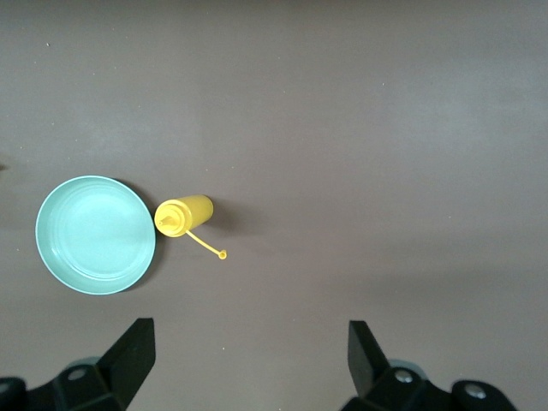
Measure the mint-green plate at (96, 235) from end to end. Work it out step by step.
Physical span ≈ 19.6 cm
Edges: (95, 176), (95, 294)
Span in pixels = 294 - 176 = 118 px
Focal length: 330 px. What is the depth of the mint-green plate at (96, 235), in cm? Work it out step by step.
Depth = focal length × physical span / span in pixels = 330 × 19.6 / 118 = 54.8 cm
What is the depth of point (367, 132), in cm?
53.7
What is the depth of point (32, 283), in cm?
57.6
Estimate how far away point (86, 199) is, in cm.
55.1
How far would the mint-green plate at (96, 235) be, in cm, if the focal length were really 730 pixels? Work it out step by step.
Depth = focal length × physical span / span in pixels = 730 × 19.6 / 118 = 121.3 cm
